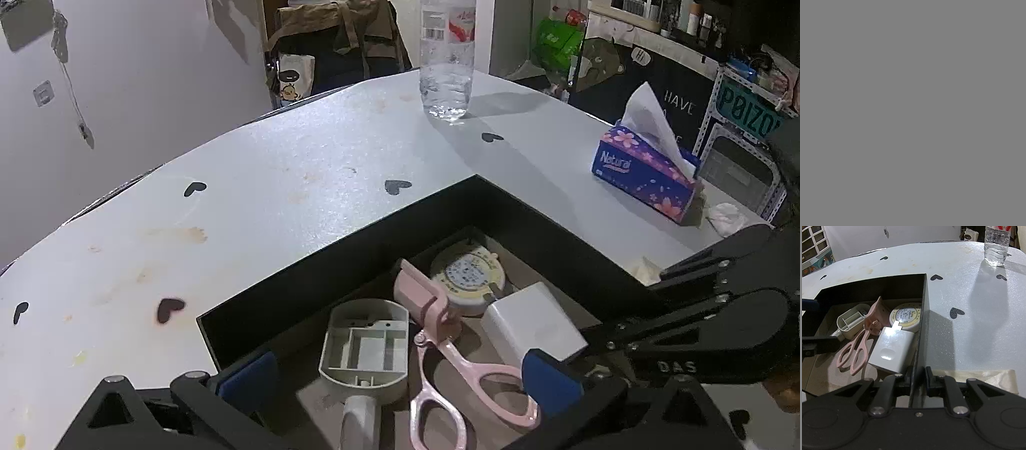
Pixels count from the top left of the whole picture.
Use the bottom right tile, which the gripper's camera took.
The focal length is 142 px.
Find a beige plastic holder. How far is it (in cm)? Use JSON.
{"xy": [850, 320], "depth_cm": 21.7}
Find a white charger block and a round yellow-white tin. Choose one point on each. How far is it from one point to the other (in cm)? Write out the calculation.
White charger block: pixel (892, 347), depth ≈ 15.8 cm
Round yellow-white tin: pixel (905, 317), depth ≈ 20.2 cm
Gap across the image ≈ 4.1 cm
Depth gap = 20.2 - 15.8 = 4.4 cm
Distance = √(gap across the image² + depth gap²) = √(4.1² + 4.4²) = 6.0 cm
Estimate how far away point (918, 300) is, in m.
0.215
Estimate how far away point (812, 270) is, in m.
0.772
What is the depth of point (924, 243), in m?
0.436
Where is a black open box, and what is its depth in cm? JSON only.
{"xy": [872, 281], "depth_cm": 19.4}
